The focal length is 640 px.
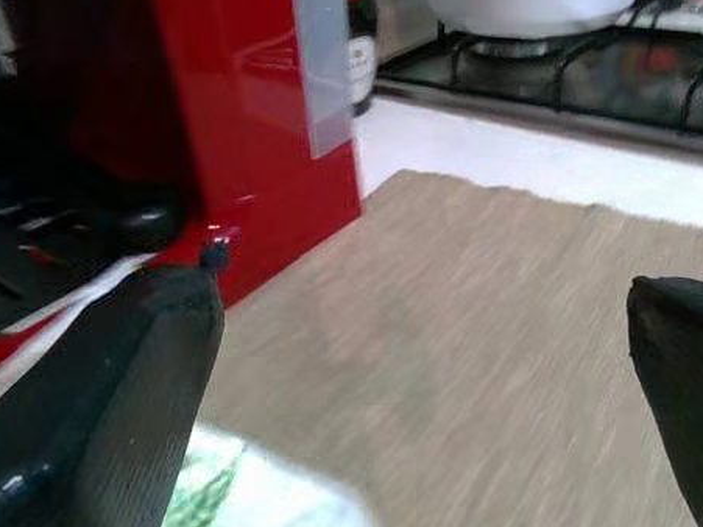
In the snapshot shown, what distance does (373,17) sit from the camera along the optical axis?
0.508m

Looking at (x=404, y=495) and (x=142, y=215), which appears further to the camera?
(x=142, y=215)

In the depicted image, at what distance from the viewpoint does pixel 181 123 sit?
0.278 metres

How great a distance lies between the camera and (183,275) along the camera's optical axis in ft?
0.296

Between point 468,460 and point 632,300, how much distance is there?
0.499 feet

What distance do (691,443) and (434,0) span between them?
1.780 ft

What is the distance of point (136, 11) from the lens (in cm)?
25.3

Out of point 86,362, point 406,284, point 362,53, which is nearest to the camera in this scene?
point 86,362

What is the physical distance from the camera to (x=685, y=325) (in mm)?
83

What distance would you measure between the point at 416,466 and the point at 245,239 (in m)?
0.142

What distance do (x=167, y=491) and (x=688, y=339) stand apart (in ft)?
0.230

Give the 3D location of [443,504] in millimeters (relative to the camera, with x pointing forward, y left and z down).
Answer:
(222, -32, 83)

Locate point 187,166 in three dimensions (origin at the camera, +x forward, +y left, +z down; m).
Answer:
(0.291, 0.075, -0.045)

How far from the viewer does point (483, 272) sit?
0.332 metres

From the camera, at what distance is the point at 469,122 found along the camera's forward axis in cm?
50.2

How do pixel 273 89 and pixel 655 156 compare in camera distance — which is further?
pixel 655 156

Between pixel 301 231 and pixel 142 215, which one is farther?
pixel 301 231

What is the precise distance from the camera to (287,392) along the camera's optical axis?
0.273m

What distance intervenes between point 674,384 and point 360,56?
0.452 metres

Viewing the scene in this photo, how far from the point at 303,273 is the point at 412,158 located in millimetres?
156

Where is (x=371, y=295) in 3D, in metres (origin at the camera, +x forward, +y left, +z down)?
(0.324, -0.010, 0.016)

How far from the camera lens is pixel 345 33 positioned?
0.334 metres

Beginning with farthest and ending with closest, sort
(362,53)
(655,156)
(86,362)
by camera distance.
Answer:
1. (362,53)
2. (655,156)
3. (86,362)
